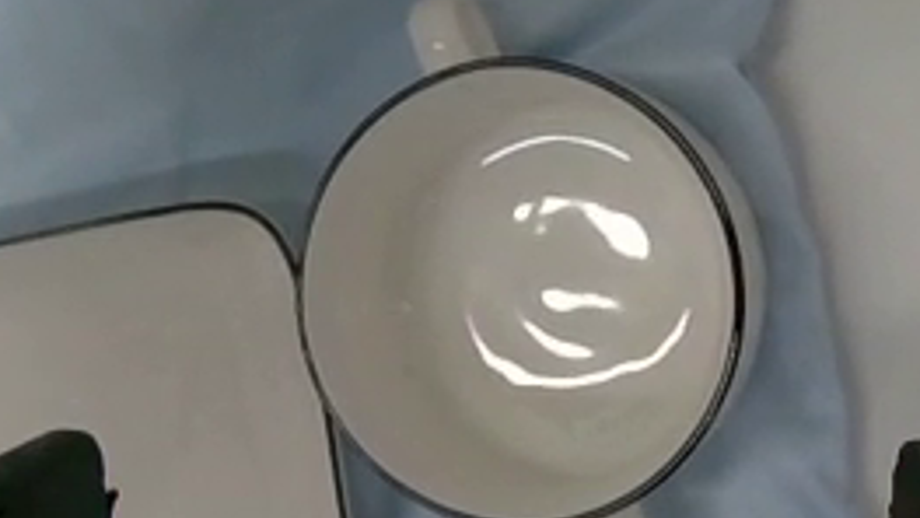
<question>The white cup at pixel (533, 257): how wide?</question>
<answer>Roughly 106 millimetres</answer>
<question>Work out how far the white cup at pixel (533, 257) is from the camera's viewpoint.</question>
<answer>Roughly 346 millimetres</answer>
